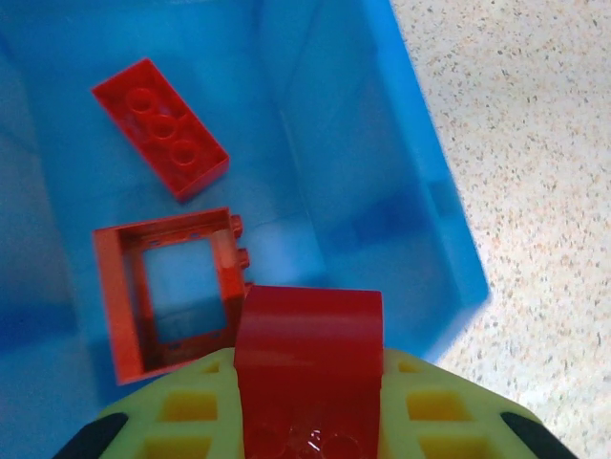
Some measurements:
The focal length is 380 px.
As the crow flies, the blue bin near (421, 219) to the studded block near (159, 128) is 5.1 in.
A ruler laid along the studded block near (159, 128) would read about 2.5 in.
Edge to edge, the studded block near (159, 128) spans 1.2 in.
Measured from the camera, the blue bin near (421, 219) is 4.5 in away.
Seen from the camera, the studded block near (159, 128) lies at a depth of 7.0 in.
